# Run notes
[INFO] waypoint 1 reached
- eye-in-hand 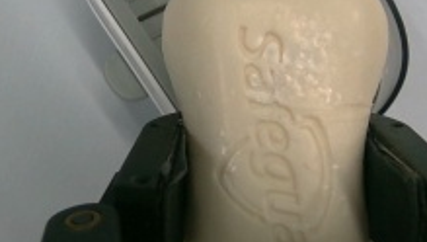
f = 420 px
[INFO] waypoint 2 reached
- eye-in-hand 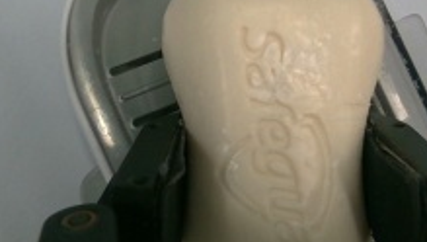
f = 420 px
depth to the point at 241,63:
0.083 m
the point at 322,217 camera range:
0.082 m
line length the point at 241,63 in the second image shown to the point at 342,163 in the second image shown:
0.029 m
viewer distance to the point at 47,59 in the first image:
0.189 m
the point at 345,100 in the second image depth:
0.085 m
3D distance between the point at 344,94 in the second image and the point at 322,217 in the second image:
0.025 m
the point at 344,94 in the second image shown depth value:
0.084 m
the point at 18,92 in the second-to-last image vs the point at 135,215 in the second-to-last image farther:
The point at 18,92 in the second-to-last image
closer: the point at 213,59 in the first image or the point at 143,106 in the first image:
The point at 213,59 in the first image
